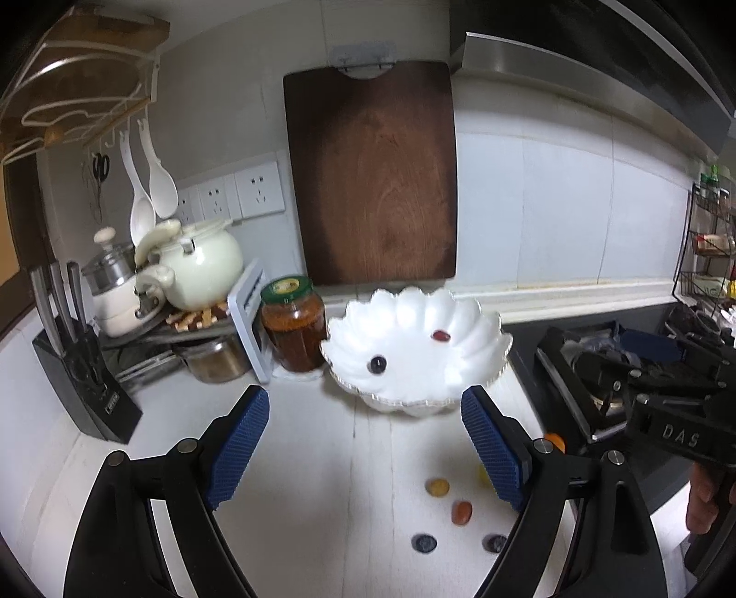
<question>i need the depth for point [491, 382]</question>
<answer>About 32.2 cm</answer>
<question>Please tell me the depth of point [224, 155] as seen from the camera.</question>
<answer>About 41.0 cm</answer>
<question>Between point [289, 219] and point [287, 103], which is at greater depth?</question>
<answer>Point [289, 219]</answer>
